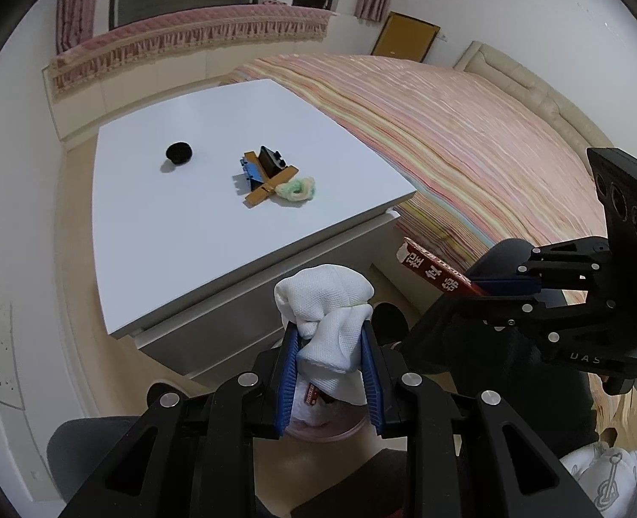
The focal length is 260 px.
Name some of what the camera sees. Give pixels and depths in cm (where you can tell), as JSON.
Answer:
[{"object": "black box", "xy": [270, 158], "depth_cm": 25.7}, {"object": "white tabletop", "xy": [177, 233], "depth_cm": 20.4}, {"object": "crumpled white cloth", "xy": [329, 317], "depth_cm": 11.0}, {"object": "striped bed", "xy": [475, 147], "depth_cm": 60.1}, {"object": "green-and-white hair tie", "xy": [296, 189]}, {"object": "wooden clip", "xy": [270, 185], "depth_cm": 24.0}]

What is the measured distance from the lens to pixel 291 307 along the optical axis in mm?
110

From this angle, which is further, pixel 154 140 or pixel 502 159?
pixel 502 159

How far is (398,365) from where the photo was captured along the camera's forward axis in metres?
0.084

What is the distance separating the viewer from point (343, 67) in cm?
81.0

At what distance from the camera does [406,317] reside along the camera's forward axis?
694 millimetres

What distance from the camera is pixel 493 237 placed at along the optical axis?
0.424 metres

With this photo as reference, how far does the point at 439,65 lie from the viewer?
1915mm

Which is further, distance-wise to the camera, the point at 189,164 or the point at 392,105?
the point at 392,105

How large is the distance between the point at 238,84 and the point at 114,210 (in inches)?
13.72

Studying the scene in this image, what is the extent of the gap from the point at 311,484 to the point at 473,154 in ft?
3.031

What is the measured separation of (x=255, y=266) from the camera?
21.7 cm

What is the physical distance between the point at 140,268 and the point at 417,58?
3.021 meters

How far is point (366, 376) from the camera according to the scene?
0.289 feet

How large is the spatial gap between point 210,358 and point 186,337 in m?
0.106

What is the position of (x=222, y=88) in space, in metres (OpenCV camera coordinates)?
(-0.180, -0.317, 0.389)

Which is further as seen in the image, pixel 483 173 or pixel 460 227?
pixel 483 173

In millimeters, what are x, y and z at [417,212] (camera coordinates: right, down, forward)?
(190, -91, 476)
